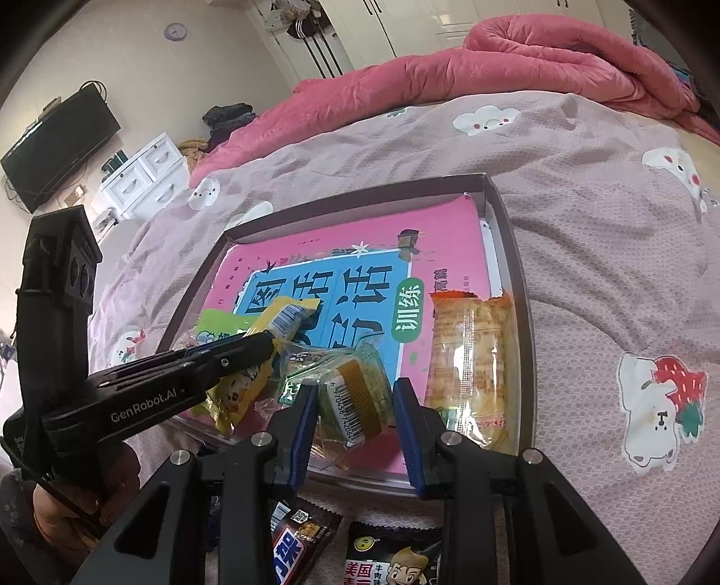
[request] Is it the spot at (467, 411) or the spot at (271, 159) that's farther from the camera? Reply in plain English.
[reply] Depth comparison of the spot at (467, 411) and the spot at (271, 159): the farther is the spot at (271, 159).
[request] What's the distance to the spot at (278, 125) from the camera position? Reply in plain English.
[reply] The estimated depth of the spot at (278, 125) from the camera is 555 mm.
[request] Is the spot at (482, 199) more in the foreground than the spot at (420, 328)? (yes/no)
[reply] No
